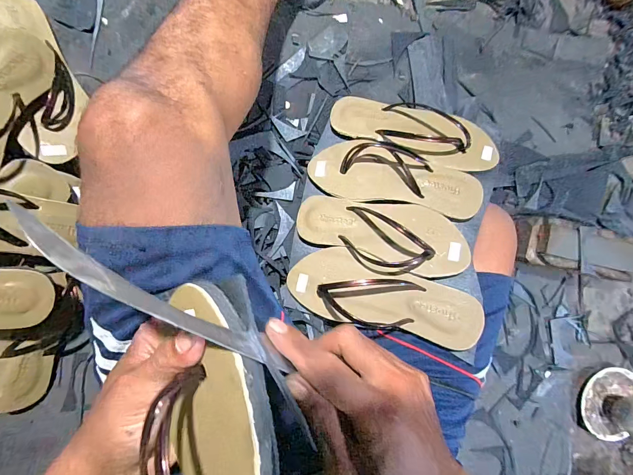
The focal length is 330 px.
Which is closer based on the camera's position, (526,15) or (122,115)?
(122,115)

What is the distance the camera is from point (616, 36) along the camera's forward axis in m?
0.61

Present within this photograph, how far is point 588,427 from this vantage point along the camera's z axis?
0.63 m

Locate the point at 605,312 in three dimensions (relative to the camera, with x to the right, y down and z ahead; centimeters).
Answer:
(56.5, 14.7, 64.4)

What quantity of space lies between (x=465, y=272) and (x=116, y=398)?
395 mm

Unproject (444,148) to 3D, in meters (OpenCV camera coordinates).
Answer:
(0.185, -0.130, 0.478)

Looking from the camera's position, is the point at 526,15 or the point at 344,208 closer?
the point at 344,208

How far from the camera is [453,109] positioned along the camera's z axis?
57.3 cm

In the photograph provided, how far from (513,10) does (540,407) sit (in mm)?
718

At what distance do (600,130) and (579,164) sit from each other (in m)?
0.09

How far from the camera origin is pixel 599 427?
0.64 meters

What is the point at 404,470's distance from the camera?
0.19 m

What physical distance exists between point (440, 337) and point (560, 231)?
30.6 cm

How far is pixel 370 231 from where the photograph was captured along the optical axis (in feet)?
1.51

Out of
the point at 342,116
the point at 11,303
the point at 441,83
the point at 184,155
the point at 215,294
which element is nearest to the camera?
the point at 215,294

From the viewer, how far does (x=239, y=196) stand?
1.654ft

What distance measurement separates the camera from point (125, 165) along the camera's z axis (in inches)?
8.63

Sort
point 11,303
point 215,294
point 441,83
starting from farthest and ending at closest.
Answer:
1. point 441,83
2. point 11,303
3. point 215,294

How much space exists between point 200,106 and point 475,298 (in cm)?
37.6

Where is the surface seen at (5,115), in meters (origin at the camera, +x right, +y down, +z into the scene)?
(-0.374, -0.146, 0.396)

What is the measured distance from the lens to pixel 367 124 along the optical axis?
0.51 m

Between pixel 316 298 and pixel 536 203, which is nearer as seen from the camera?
pixel 316 298

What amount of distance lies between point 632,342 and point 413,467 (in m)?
0.74
